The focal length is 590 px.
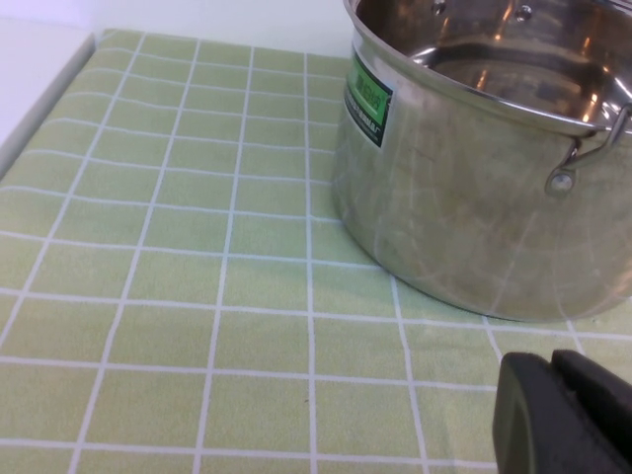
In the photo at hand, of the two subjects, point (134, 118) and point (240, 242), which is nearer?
point (240, 242)

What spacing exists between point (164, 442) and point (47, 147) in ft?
0.818

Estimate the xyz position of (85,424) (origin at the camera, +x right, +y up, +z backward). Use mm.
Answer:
(-101, -81, -260)

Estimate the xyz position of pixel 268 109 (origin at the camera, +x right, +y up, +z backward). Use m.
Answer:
(-0.041, 0.109, -0.493)

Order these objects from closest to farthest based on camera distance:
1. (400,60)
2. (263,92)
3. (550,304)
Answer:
(400,60)
(550,304)
(263,92)

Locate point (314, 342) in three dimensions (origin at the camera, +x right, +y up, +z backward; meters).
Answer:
(-0.001, -0.054, -0.307)

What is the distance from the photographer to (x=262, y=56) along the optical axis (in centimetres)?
56.9

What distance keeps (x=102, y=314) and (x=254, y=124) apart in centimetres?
21.7

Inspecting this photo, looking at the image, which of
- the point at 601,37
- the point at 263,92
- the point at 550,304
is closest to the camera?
the point at 550,304

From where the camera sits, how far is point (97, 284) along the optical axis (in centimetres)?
32.2

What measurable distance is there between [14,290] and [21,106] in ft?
0.653

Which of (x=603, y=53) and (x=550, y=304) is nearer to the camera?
(x=550, y=304)

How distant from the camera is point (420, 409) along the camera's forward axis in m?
0.283

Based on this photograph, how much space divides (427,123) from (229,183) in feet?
0.569

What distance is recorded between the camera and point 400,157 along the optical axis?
0.299m

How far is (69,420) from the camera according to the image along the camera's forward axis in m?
0.260

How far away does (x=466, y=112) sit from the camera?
25.8cm

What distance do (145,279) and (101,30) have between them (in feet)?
1.151

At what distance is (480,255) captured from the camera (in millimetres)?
303

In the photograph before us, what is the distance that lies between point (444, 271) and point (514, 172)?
75mm

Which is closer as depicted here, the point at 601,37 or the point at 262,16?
the point at 601,37

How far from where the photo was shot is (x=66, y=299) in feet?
1.024

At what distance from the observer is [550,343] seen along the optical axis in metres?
0.325
